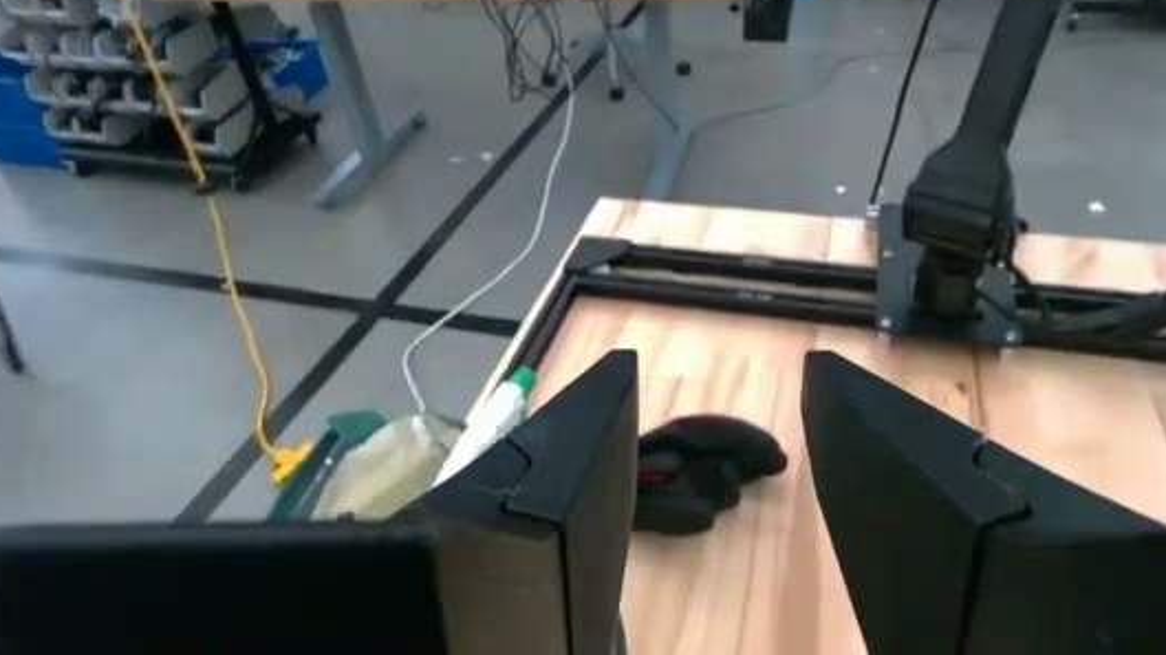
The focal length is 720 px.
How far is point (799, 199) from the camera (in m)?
2.464
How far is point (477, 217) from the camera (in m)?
2.520
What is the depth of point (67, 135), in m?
2.788
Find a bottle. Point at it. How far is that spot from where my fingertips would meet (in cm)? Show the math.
Where the fingertips would meet: pixel (726, 389), depth ≈ 11.0 cm
Bottle: pixel (494, 415), depth ≈ 40.1 cm
Forward = object depth − fingertip depth = 40.1 − 11.0 = 29.1 cm
Right of the fingertips ≈ -10.3 cm
Down from the fingertips ≈ 6.6 cm
Distance = √(forward² + right² + down²) = √(29.1² + (-10.3)² + 6.6²) = 31.6 cm
